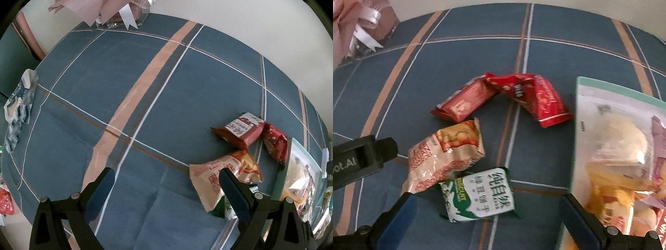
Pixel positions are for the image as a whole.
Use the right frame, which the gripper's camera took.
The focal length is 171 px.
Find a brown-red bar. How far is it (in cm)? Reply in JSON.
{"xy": [466, 102], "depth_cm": 17.1}
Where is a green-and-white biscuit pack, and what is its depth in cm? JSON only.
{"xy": [480, 195], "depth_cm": 14.9}
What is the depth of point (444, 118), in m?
0.195
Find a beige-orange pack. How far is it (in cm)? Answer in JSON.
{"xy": [445, 154], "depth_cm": 15.6}
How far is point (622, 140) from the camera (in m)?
0.118
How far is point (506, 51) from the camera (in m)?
0.231
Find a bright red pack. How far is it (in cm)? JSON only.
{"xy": [536, 99], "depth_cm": 14.4}
